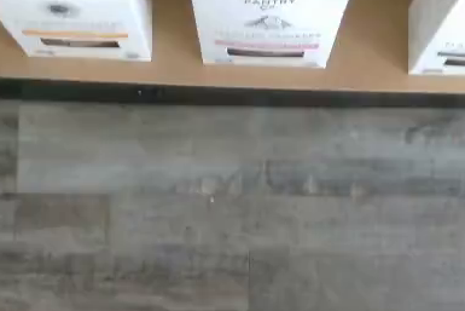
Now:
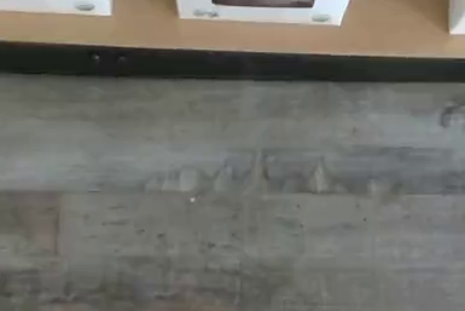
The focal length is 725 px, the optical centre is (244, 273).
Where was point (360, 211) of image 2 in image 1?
[343, 209]
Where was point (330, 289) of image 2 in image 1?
[319, 270]
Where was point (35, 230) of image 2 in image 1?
[91, 224]
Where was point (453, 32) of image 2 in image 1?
[411, 73]
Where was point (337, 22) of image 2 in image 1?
[323, 66]
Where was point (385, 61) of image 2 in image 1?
[361, 95]
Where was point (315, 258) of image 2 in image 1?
[308, 246]
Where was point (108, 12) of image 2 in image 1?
[149, 59]
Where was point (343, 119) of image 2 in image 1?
[330, 137]
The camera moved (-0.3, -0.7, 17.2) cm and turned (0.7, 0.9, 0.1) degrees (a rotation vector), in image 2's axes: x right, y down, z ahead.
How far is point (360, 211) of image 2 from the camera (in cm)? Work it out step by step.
Same point in image 1: (343, 209)
Lens distortion: small
Corrected for the turn = (343, 209) rotated by (-0.7, -0.9, -0.1) degrees = (331, 218)
Disparity in x = 331 - 360 = -29 px
Pixels from centre = 331 - 244 = 87 px
Depth = (focal length · move right - pixels from centre · move ahead) / disparity = (725 · (-0.3) - 87 · 17.2) / (-29) = (-217.5 - 1496.4) / (-29) = -1713.9 / (-29) = 59.1 cm
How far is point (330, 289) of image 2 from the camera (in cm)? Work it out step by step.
Same point in image 1: (319, 270)
Lens distortion: small
Corrected for the turn = (319, 270) rotated by (-0.7, -0.9, -0.1) degrees = (308, 279)
Disparity in x = 308 - 330 = -22 px
Pixels from centre = 308 - 244 = 64 px
Depth = (focal length · move right - pixels from centre · move ahead) / disparity = (725 · (-0.3) - 64 · 17.2) / (-22) = (-217.5 - 1100.8) / (-22) = -1318.3 / (-22) = 59.9 cm
